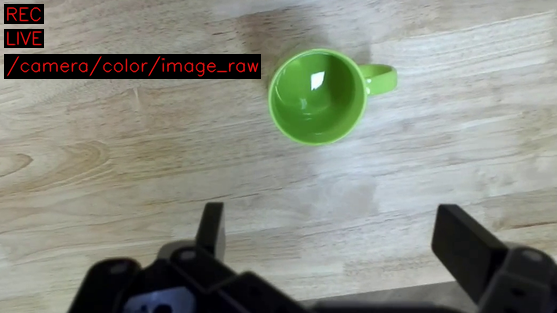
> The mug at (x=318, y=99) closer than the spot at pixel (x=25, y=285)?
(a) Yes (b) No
a
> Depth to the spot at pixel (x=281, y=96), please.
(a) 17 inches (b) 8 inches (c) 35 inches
a
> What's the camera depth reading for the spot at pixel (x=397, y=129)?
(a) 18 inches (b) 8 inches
a
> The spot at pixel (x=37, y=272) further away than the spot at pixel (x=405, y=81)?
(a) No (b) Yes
b
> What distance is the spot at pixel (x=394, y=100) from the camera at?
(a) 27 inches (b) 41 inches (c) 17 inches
c
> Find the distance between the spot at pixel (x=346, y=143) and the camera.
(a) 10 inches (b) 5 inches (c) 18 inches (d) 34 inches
c
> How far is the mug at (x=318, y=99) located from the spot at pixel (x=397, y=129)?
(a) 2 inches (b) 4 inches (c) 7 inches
b
